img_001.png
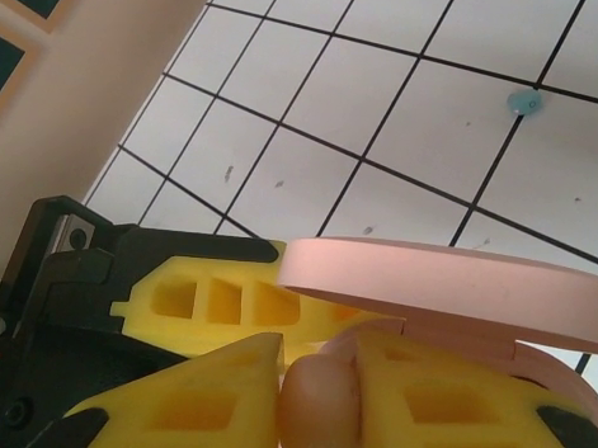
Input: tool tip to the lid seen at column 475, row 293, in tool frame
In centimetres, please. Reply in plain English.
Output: To get to the lid seen at column 475, row 293: 1.9 centimeters to the right, 3.0 centimeters up and 1.7 centimeters back.
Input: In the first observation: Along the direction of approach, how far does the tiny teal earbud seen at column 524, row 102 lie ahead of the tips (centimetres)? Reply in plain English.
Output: Roughly 27.2 centimeters ahead of the tips.
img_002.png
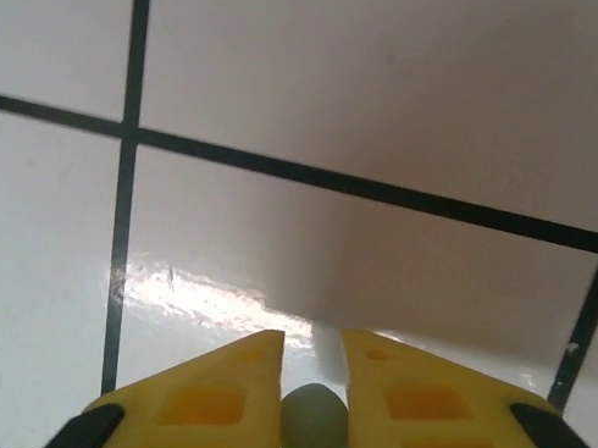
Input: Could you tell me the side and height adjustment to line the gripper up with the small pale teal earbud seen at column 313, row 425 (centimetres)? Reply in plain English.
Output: 0.1 centimeters to the left and 0.8 centimeters down to line up with the small pale teal earbud seen at column 313, row 425.
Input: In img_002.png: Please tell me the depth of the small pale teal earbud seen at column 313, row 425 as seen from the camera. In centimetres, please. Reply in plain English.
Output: It's about 8.8 centimeters away.
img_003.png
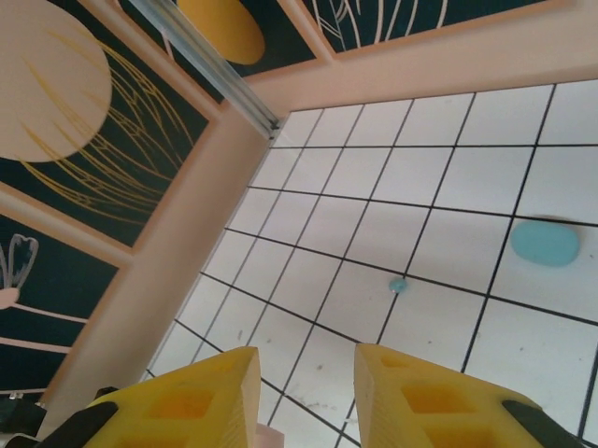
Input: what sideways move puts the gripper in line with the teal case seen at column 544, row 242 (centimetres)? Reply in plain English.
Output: My estimate is 24.5 centimeters to the right.
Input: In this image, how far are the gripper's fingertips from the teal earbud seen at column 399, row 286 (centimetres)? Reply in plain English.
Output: The teal earbud seen at column 399, row 286 is 38.5 centimeters away.
